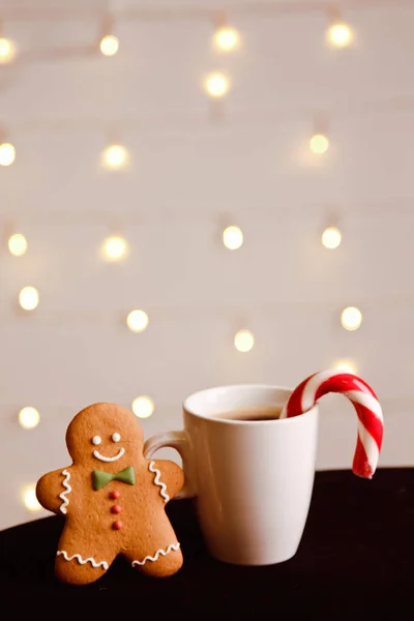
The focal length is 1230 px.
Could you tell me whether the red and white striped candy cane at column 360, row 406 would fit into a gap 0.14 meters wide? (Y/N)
Y
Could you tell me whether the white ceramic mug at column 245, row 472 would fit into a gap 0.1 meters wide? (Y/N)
Y
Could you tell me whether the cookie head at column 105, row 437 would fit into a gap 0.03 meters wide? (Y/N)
N
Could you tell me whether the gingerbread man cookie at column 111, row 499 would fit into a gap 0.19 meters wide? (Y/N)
Y
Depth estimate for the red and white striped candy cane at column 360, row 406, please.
76 centimeters
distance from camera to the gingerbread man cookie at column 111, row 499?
73 centimeters
